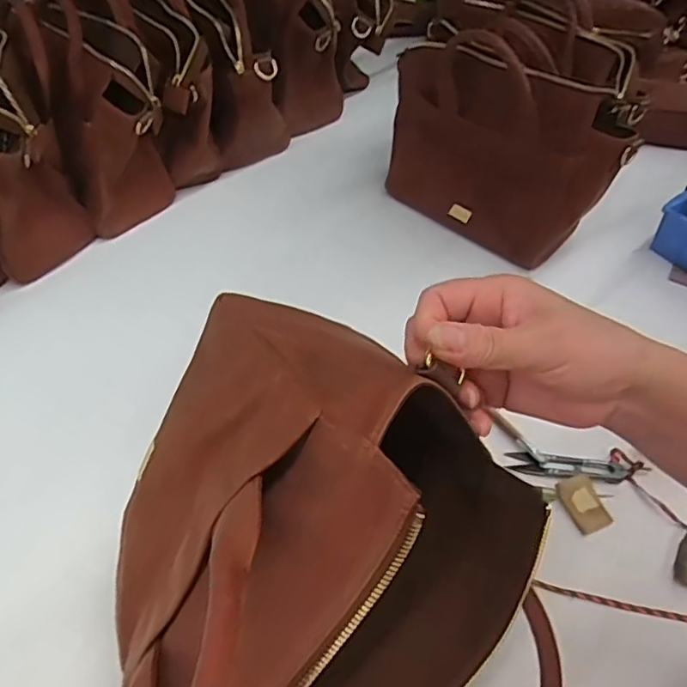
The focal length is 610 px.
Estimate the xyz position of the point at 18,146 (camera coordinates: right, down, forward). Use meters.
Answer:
(-0.333, -0.202, 0.625)

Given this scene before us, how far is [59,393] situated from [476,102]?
2.058 feet

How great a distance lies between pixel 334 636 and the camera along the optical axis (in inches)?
10.39

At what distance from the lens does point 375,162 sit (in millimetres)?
904

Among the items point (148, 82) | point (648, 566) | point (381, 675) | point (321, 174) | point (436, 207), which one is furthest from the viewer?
point (321, 174)

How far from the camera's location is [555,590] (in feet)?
1.582

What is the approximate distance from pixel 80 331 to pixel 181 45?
1.250 ft

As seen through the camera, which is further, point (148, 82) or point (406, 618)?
point (148, 82)

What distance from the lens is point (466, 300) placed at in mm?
315

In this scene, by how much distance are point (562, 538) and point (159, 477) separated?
0.333 m

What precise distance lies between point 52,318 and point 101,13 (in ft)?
1.266

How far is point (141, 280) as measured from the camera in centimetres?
86.3

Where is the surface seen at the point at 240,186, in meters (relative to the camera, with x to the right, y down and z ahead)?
(-0.154, -0.233, 0.904)

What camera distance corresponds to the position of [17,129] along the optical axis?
2.050 feet

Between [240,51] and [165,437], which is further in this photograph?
[240,51]

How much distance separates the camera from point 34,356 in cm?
76.3

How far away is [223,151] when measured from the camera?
0.864m

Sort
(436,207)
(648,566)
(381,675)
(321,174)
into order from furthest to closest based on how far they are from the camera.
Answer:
(321,174) → (436,207) → (648,566) → (381,675)

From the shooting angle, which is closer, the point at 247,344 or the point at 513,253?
the point at 247,344

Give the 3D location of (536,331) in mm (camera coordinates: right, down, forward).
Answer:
(93, -6, 293)

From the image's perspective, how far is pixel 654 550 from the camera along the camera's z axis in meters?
0.503

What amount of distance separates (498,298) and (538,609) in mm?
165

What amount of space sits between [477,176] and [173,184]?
1.290 feet
